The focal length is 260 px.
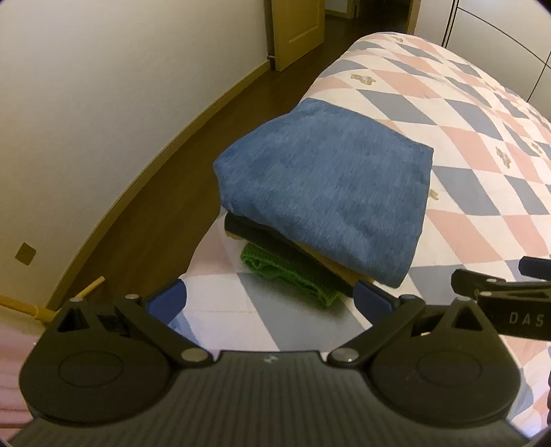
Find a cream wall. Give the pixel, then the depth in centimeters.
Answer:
[103,102], 82.3 centimeters

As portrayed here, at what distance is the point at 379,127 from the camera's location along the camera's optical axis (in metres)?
0.368

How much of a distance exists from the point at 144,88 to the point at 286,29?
3.893 feet

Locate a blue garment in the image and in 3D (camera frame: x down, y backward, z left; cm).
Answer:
(327, 192), at (-3.6, -31.1, -7.0)

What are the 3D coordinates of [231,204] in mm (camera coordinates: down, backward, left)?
(-22, -326, 52)

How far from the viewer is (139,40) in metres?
0.785

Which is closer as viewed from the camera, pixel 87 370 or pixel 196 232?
pixel 87 370

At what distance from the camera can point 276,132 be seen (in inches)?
14.08

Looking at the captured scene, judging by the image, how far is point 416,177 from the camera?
0.316m

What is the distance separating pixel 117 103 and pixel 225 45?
757mm

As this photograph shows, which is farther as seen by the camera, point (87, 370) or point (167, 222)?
point (167, 222)

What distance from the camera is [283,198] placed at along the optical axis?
30.8 cm

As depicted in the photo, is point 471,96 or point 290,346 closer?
point 290,346

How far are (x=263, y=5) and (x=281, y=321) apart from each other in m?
1.844

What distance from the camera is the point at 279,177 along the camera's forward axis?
0.321m

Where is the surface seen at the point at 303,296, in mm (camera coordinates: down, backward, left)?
(120, -385, -51)

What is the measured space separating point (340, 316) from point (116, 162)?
1.204 m

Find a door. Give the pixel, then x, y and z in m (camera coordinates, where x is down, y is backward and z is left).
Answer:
(295,31), at (-1.507, -1.588, -0.193)

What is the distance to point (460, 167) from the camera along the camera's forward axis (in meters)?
0.496

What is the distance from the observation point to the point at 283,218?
30.4 centimetres
